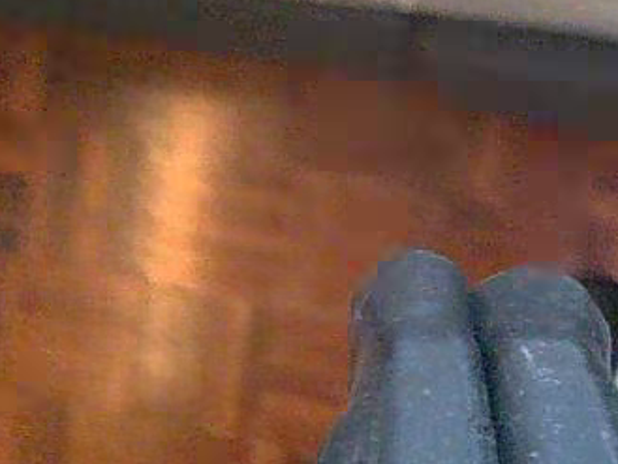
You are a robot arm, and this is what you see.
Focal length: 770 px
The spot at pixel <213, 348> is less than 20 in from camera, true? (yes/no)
no
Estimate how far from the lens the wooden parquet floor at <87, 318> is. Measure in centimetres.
About 76.5 cm from the camera.
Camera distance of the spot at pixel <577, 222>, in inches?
I'd estimate 24.8 in.
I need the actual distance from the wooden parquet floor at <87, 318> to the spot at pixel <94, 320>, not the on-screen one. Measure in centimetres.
Around 0.8 cm.
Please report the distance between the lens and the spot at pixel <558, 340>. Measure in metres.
0.071 m from the camera.
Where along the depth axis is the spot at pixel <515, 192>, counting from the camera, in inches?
Maybe 25.4 in.
